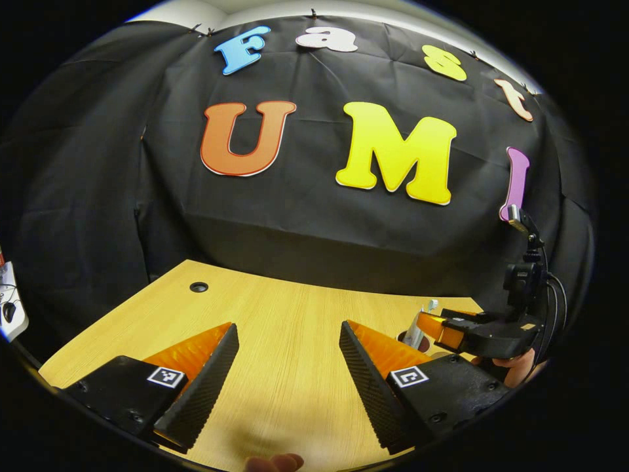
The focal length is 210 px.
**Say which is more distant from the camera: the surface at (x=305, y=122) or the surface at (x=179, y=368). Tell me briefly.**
I'd go with the surface at (x=305, y=122).

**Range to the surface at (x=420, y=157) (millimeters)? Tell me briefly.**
516 mm from the camera.

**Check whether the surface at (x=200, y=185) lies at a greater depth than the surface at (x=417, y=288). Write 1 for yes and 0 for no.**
0

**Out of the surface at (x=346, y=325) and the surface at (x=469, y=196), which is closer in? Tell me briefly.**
I'd say the surface at (x=346, y=325).

